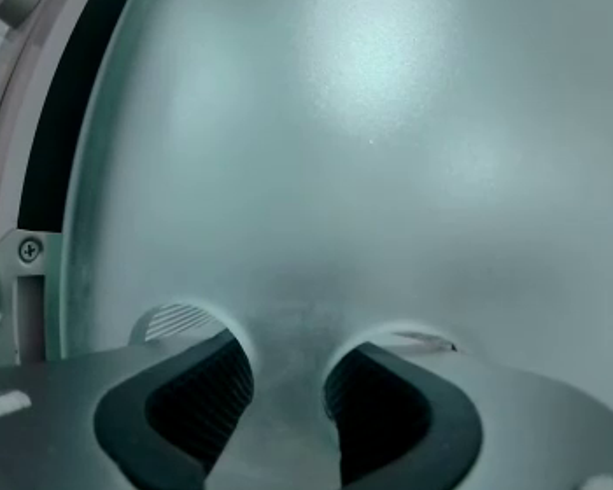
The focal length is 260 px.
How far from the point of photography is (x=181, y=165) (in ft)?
0.361

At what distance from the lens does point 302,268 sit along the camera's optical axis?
0.369 feet

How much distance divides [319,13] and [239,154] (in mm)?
81

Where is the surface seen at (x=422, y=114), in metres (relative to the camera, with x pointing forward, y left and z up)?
(0.101, -0.052, 0.056)

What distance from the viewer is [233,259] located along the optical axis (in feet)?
0.375

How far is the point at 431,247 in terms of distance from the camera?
0.355 ft

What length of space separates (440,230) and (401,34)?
3.68 inches

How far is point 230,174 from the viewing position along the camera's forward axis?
0.359 feet

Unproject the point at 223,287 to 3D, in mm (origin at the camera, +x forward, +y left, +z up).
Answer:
(116, 37, -20)

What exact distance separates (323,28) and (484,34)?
84 millimetres

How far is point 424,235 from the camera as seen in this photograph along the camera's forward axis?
0.108 m

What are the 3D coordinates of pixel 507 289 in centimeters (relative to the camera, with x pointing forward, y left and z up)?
(10.9, -9.3, -2.4)

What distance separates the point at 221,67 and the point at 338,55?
0.183ft

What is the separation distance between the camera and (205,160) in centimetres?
10.9

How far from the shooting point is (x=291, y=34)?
3.89 inches

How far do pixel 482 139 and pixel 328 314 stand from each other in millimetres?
104

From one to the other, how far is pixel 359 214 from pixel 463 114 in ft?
0.219

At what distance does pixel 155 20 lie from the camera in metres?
0.100
